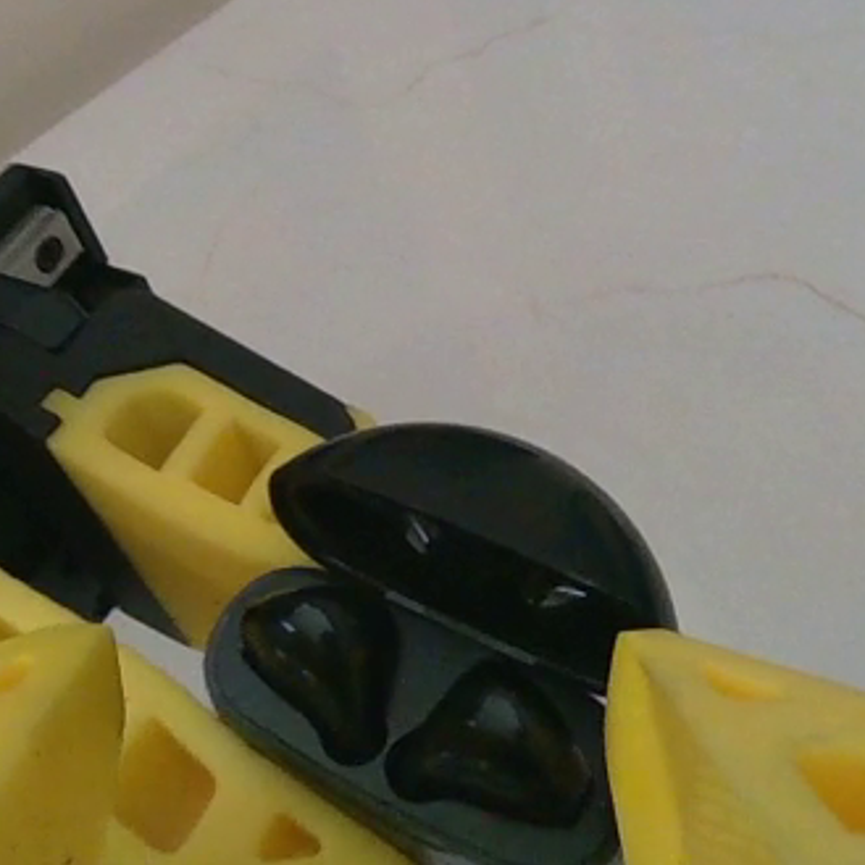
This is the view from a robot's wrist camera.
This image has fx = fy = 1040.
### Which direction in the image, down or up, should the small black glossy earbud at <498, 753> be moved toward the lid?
up

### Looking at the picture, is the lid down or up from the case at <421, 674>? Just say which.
up

